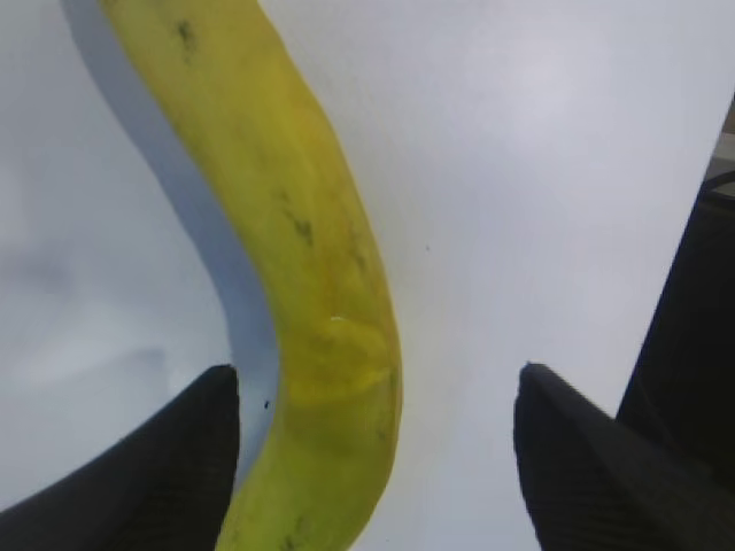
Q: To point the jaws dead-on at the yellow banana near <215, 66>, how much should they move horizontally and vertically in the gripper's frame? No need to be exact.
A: left: 4 centimeters and up: 7 centimeters
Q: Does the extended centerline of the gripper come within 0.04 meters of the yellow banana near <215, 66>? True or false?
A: false
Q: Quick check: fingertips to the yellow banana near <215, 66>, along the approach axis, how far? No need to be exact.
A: 3 centimeters
